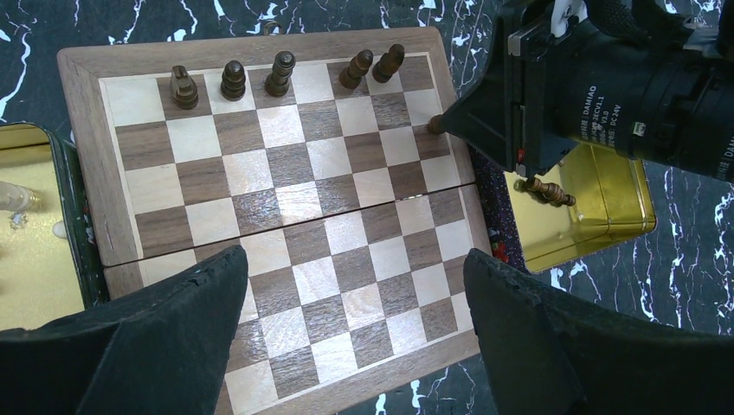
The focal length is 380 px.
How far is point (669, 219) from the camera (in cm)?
45.2
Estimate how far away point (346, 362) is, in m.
0.28
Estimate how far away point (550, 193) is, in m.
0.37
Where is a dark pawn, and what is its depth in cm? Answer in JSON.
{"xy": [390, 60], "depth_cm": 28.1}
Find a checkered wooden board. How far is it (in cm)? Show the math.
Pixel: (355, 298)
Edge pixels: (289, 225), (326, 382)
Size in pixels = sqrt((326 - 289)^2 + (382 - 225)^2) = 161 px
Actual size ≈ 11.9 cm
Depth = focal length * actual size / size in pixels = 380 * 11.9 / 161 = 28.1 cm
